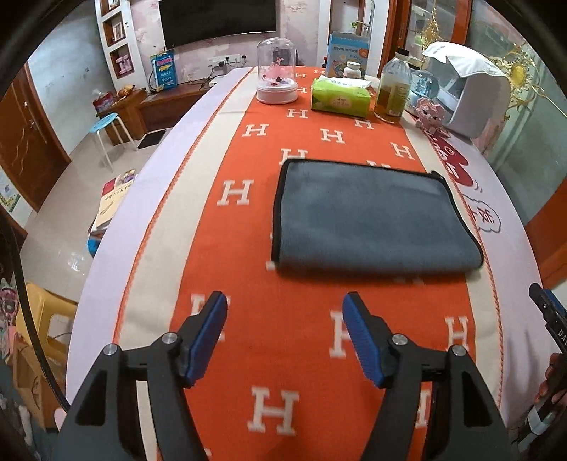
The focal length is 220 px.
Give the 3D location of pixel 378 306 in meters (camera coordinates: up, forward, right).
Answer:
(-0.072, 0.213, 0.105)

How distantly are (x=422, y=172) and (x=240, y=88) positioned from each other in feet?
1.834

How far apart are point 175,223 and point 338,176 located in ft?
0.789

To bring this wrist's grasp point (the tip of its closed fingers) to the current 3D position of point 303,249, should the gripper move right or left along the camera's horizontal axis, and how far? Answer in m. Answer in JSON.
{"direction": "right", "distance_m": 0.021}

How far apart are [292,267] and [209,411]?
0.181 m

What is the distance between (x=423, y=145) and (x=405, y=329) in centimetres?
41.5

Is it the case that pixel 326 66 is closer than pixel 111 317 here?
No

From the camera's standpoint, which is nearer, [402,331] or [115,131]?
[402,331]

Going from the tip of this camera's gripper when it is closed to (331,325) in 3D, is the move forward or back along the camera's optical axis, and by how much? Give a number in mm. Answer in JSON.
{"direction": "forward", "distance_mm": 75}

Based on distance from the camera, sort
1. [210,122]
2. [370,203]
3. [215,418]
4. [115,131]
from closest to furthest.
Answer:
[215,418], [370,203], [210,122], [115,131]

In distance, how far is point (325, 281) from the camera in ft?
0.759

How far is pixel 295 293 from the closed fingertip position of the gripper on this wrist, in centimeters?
9.7

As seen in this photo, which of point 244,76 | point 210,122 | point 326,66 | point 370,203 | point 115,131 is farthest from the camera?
point 115,131

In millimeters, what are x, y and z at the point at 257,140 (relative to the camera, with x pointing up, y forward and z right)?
(184, 370, -46)

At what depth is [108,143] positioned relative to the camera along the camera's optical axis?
1.822m

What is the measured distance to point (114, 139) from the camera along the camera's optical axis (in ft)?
5.627

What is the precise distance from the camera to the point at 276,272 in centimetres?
23.6

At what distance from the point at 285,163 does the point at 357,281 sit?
18.9 cm

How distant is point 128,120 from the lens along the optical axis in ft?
5.078

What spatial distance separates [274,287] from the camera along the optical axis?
22.8 cm

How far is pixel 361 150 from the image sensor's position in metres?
0.358

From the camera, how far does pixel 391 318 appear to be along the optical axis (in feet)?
0.675

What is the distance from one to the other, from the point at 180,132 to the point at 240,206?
0.286 metres

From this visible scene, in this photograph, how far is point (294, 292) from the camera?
0.738 feet

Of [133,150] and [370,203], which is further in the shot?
[133,150]

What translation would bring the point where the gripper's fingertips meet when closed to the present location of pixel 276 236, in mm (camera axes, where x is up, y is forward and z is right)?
(39, 93, -5)

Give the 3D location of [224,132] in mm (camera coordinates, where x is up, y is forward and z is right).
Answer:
(217, 390, -116)
